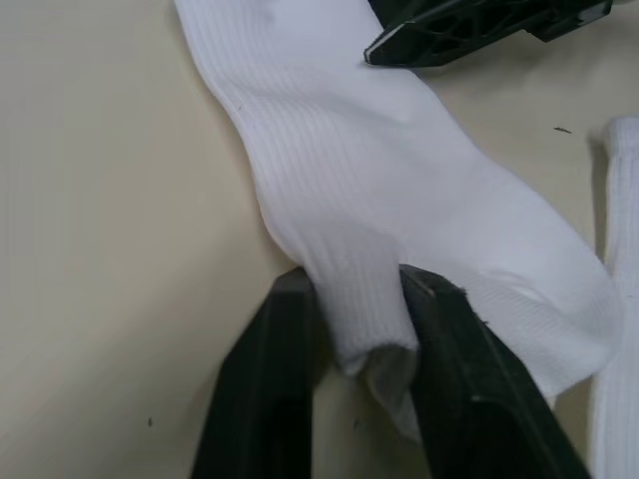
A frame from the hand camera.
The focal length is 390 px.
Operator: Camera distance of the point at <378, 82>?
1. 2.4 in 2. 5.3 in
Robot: 2
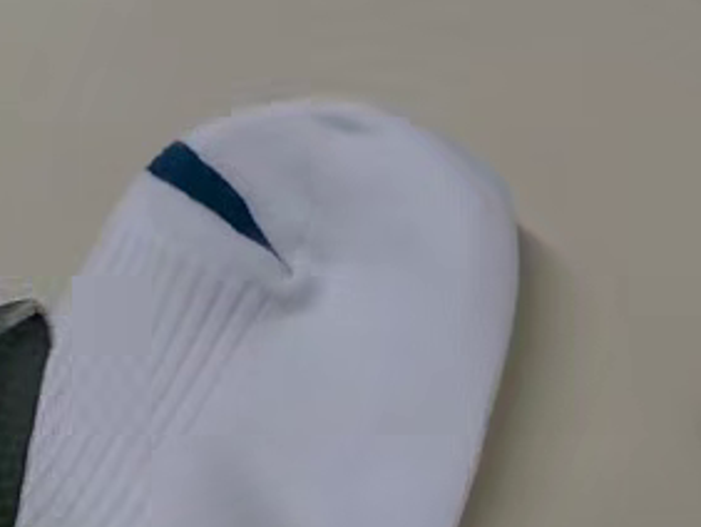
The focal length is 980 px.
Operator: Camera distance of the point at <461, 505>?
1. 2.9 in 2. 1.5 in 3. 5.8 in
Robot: 3
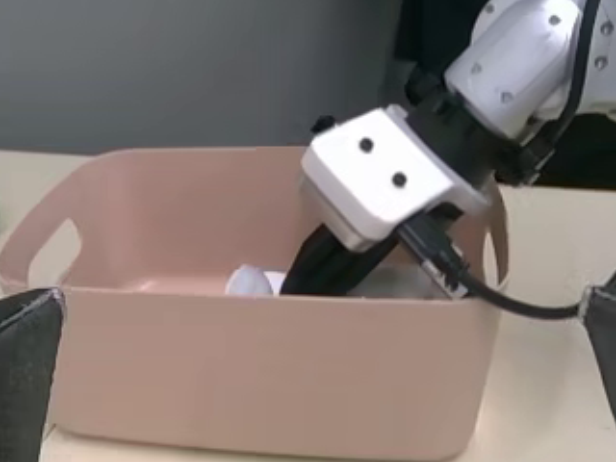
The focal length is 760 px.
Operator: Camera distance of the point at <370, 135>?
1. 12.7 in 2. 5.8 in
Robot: 1
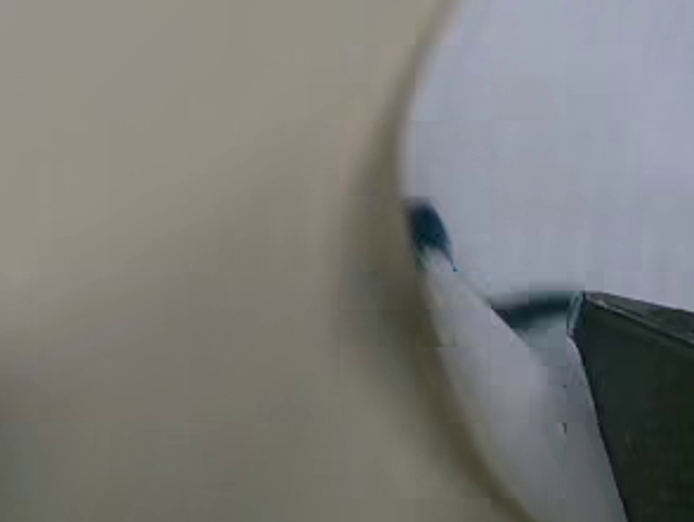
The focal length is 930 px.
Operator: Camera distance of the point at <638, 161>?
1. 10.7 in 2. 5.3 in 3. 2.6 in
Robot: 2
